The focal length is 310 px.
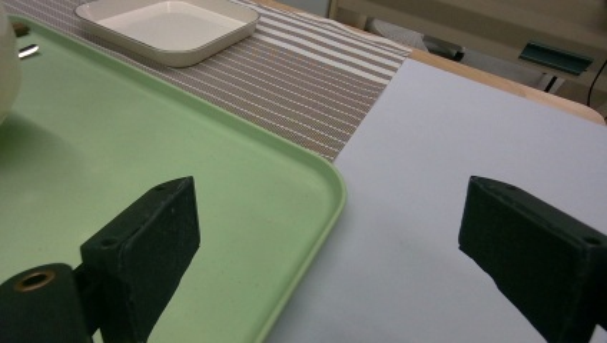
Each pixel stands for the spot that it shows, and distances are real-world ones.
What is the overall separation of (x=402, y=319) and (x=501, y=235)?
9.5 centimetres

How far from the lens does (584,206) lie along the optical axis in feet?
0.770

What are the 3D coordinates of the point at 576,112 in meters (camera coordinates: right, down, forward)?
(0.338, -0.074, 0.381)

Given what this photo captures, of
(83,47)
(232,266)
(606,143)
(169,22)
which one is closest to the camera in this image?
(232,266)

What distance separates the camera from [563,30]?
1.057 m

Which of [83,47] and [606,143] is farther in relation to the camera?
[606,143]

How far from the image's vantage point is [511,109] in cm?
32.4

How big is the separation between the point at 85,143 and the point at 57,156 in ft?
0.057

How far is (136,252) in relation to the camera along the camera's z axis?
0.064m

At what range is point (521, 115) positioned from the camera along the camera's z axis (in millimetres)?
318

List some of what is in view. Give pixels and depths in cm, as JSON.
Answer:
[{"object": "pale bench", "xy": [457, 143], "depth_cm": 26.9}]

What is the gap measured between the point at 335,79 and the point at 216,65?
12.0 centimetres

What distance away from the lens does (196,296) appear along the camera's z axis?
14.8 centimetres

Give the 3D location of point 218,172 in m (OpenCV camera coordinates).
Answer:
(-0.055, 0.000, 0.206)

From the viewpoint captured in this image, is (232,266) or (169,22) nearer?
(232,266)

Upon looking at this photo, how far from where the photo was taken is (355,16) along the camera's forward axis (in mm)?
1563

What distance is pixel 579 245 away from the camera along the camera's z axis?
0.061 meters

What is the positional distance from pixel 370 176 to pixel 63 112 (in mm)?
228
